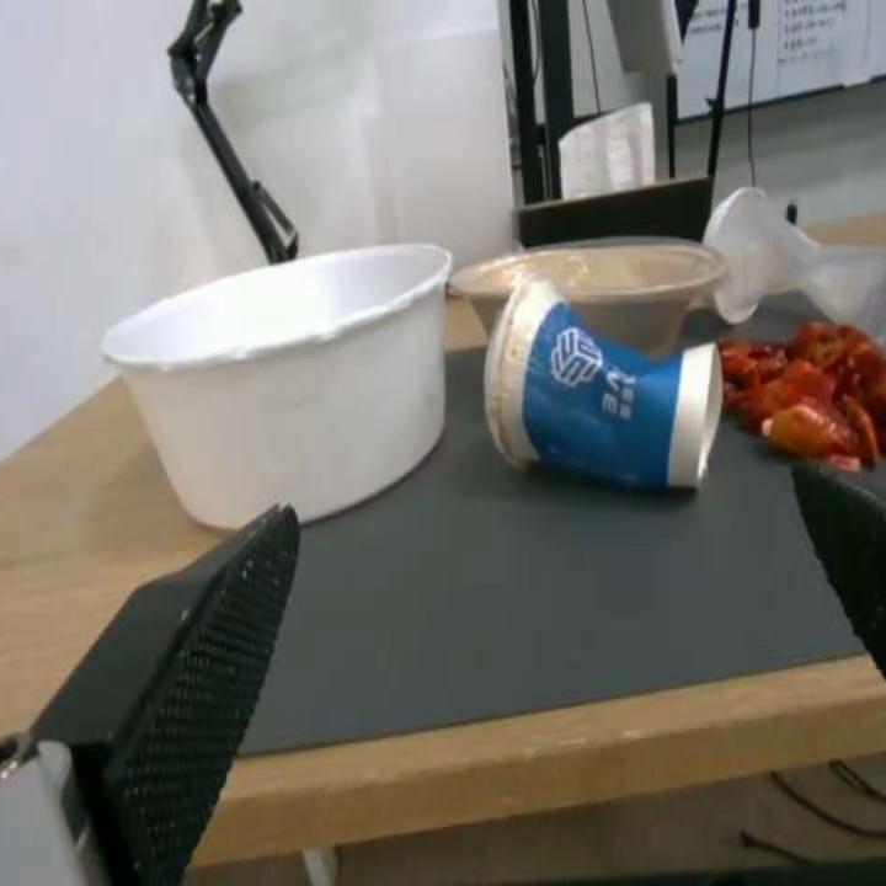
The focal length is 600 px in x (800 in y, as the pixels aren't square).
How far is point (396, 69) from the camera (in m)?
0.701
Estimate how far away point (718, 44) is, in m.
2.488
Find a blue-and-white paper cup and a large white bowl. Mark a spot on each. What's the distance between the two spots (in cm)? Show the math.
Blue-and-white paper cup: at (576, 404), depth ≈ 31.6 cm
Large white bowl: at (284, 383), depth ≈ 32.0 cm
Offset in the image plane ≈ 15.5 cm
Depth offset = 32.0 - 31.6 = 0.4 cm
Total distance = √(offset in the image plane² + depth offset²) = √(15.5² + 0.4²) = 15.5 cm
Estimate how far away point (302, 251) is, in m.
0.821
